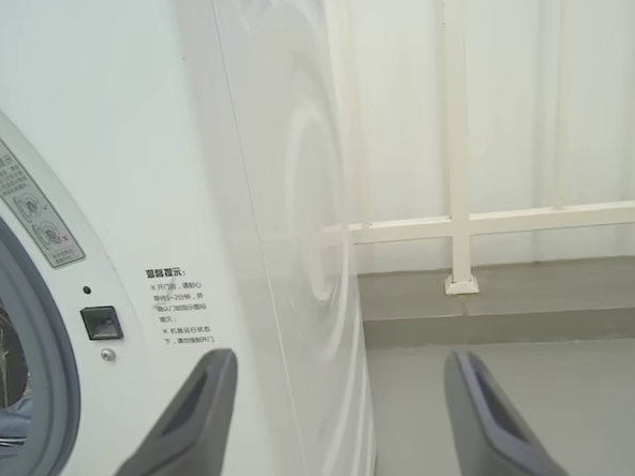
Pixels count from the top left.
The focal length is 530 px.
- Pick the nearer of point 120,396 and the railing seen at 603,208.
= point 120,396
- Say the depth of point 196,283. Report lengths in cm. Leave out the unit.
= 27.1
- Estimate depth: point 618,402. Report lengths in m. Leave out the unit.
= 0.834
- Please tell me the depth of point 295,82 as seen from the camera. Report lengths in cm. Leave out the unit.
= 40.4
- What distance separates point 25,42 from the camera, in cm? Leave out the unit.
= 24.3
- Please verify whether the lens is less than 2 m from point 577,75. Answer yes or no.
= yes
